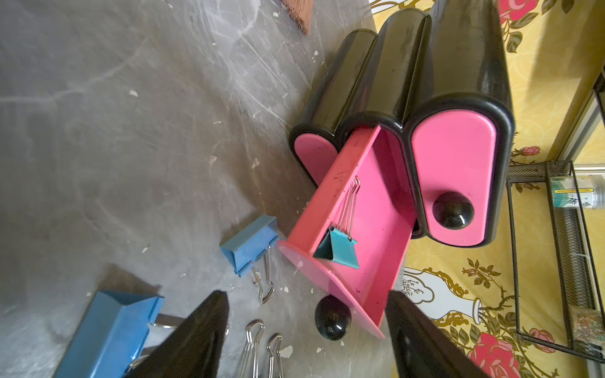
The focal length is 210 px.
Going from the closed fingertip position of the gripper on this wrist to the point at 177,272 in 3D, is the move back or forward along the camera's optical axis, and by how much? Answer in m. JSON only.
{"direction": "forward", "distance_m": 0.053}

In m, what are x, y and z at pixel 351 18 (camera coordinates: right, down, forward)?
(0.083, -0.269, 0.367)

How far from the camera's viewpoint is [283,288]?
0.24 meters

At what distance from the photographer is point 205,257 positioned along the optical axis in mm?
164

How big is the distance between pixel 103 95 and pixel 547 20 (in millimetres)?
679

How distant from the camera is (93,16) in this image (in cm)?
11.4

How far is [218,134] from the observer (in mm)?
171

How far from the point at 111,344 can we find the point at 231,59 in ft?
0.64

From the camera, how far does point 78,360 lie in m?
0.10

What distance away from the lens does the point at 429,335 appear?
67 mm

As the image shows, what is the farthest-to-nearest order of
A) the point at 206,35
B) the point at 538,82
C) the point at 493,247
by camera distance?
the point at 493,247 → the point at 538,82 → the point at 206,35

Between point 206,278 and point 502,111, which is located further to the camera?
point 206,278

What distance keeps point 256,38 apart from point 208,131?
0.10 m

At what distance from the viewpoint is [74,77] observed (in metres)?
0.11

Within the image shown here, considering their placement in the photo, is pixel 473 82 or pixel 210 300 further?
pixel 473 82

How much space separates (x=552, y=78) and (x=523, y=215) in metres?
0.39

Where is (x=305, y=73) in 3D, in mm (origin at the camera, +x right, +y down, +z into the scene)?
(2, -128, 263)

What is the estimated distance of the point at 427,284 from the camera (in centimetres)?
70.2

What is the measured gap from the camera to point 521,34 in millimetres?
426

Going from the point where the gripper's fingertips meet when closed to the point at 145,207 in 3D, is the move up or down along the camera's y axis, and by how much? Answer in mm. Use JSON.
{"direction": "up", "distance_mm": 36}

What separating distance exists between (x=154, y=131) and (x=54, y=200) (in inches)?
2.27

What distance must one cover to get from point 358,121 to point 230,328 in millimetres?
199

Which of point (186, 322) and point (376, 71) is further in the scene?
point (376, 71)

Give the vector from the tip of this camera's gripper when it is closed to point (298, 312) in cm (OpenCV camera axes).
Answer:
(-0.7, 9.8, 16.3)

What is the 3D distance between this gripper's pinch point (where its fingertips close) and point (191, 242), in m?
0.10

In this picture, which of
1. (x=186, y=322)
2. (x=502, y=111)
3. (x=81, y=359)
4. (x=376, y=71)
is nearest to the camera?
(x=186, y=322)

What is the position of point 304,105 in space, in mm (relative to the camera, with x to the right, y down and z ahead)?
(1, -90, 262)
